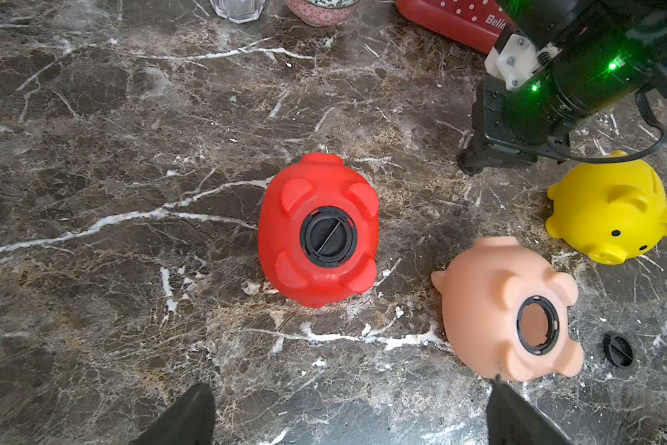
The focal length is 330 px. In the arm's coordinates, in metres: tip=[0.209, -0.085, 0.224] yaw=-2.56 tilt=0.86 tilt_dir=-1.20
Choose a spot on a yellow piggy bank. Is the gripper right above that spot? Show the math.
Yellow piggy bank: pixel (613, 219)
Spot straight below the gripper: (293, 369)
Offset right in the image: about 0.317 m
Offset up in the image: about 0.133 m
Image right, in the arm's axes = (cos(yaw), sin(yaw)) = (cos(-2.56), sin(-2.56)) = (-0.836, -0.549)
Image up, in the arm's axes = (-sin(yaw), cos(yaw)) = (0.549, -0.836)
Move = offset right * image right + offset up * image up = 0.317 * (-0.836, -0.549) + 0.133 * (0.549, -0.836) = (-0.192, -0.285) m
New position = tip + move = (0.209, -0.085) + (-0.192, -0.285) = (0.017, -0.370) m
Distance to move = sqrt((-0.192)^2 + (-0.285)^2) = 0.344 m
Lined up (within 0.02 m)? 0.344 >= 0.02, so no
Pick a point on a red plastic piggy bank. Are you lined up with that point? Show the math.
Red plastic piggy bank: pixel (320, 221)
Spot straight below the gripper: (293, 369)
Offset right in the image: about 0.007 m
Offset up in the image: about 0.100 m
Image right, in the arm's axes = (cos(yaw), sin(yaw)) = (cos(-2.56), sin(-2.56)) = (-0.836, -0.549)
Image up, in the arm's axes = (-sin(yaw), cos(yaw)) = (0.549, -0.836)
Move = offset right * image right + offset up * image up = 0.007 * (-0.836, -0.549) + 0.100 * (0.549, -0.836) = (0.049, -0.087) m
New position = tip + move = (0.209, -0.085) + (0.049, -0.087) = (0.258, -0.172) m
Distance to move = sqrt(0.049^2 + (-0.087)^2) = 0.100 m
Lined up (within 0.02 m)? 0.100 >= 0.02, so no
